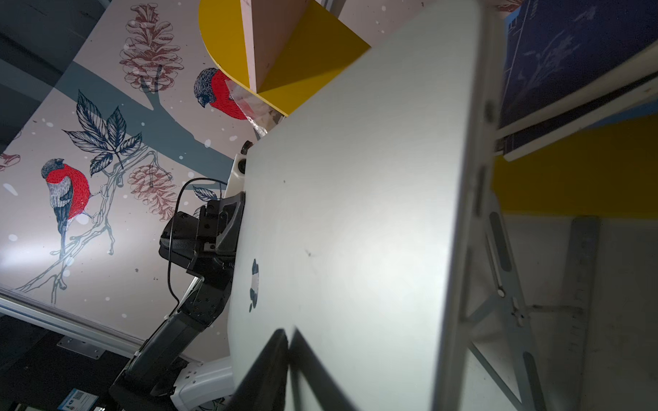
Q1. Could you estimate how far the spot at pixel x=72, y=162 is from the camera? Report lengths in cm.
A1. 69 cm

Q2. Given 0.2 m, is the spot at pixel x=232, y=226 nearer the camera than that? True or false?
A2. False

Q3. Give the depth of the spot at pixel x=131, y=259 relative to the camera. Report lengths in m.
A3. 0.72 m

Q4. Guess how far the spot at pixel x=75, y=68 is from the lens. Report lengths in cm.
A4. 70 cm

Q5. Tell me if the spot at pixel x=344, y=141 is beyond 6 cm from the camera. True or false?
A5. True

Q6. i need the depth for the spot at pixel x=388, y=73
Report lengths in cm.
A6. 6 cm

